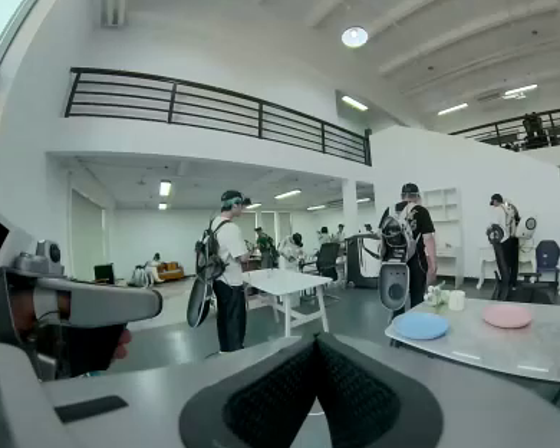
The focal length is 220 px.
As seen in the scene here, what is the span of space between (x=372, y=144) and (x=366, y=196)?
6.569ft

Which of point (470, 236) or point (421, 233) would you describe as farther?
point (470, 236)

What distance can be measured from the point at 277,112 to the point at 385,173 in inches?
111.07

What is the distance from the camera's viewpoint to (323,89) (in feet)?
15.222

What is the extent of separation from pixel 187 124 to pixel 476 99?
8928 mm

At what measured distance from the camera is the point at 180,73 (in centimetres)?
306.5

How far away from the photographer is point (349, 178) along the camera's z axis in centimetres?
461.0

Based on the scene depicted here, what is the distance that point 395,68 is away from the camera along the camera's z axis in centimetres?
501.5

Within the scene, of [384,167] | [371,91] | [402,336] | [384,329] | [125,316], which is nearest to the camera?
[125,316]

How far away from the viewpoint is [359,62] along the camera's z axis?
17.017 feet

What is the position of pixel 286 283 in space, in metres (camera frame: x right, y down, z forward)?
(0.051, 0.535, 1.906)

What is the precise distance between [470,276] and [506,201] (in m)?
1.542

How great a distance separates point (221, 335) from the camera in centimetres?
194.6

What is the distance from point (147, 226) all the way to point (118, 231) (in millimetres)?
927

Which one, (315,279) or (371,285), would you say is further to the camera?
(371,285)

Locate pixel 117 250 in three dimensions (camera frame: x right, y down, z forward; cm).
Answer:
(-514.4, 79.3, 616.1)

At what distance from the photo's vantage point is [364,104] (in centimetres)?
583.3

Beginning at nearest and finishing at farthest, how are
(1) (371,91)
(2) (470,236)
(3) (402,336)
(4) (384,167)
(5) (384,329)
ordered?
(3) (402,336), (5) (384,329), (2) (470,236), (4) (384,167), (1) (371,91)

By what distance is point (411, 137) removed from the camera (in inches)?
160.73

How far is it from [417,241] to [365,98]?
5.384 metres

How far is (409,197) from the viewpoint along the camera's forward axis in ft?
6.218

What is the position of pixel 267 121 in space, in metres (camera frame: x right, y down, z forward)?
(-0.259, -1.867, 3.772)

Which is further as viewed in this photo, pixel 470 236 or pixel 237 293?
pixel 470 236
